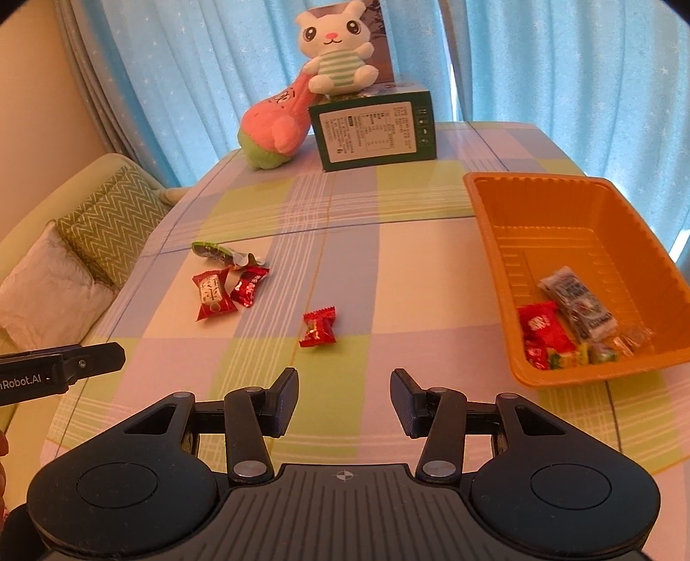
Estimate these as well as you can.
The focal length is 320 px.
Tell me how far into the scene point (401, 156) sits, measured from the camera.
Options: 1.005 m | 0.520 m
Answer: 0.520 m
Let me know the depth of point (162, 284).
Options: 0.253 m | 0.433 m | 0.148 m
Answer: 0.433 m
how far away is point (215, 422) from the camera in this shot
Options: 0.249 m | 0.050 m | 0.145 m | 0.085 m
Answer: 0.085 m
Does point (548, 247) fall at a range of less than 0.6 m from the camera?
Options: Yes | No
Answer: Yes
